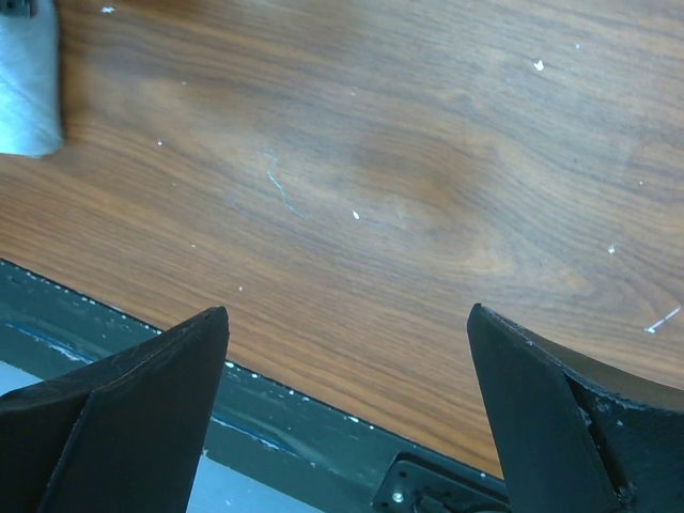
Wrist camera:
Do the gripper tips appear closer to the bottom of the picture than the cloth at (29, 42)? Yep.
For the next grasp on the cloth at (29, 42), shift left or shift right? My answer: left.
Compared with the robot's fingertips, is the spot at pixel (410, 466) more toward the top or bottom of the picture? The spot at pixel (410, 466) is closer to the bottom edge than the robot's fingertips.
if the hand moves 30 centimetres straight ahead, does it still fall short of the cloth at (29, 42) nope
